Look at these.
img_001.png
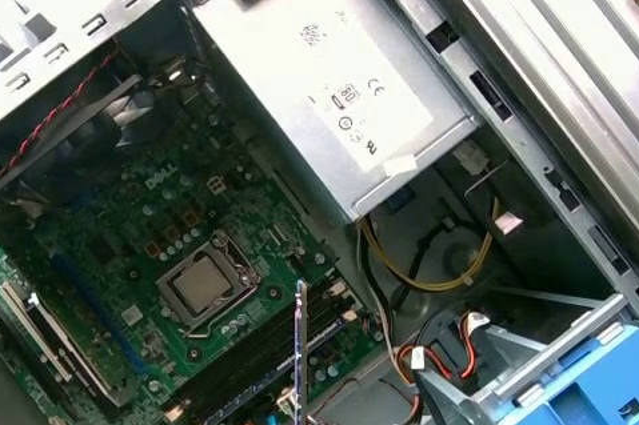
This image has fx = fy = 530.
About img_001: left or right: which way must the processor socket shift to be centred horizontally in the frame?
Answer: Right
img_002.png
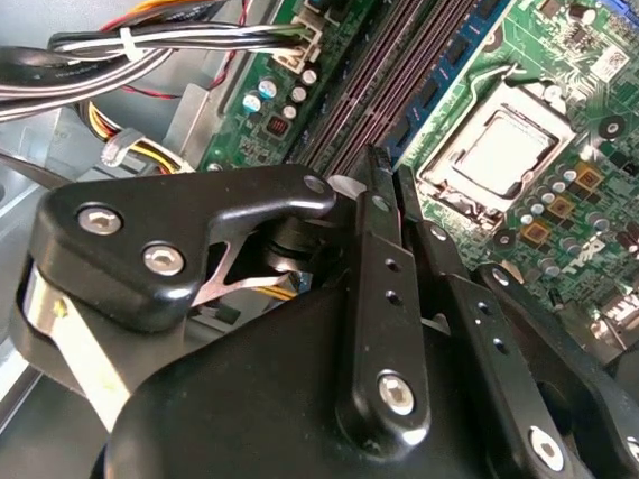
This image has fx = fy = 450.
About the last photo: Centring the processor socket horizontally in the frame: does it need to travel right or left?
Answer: Left
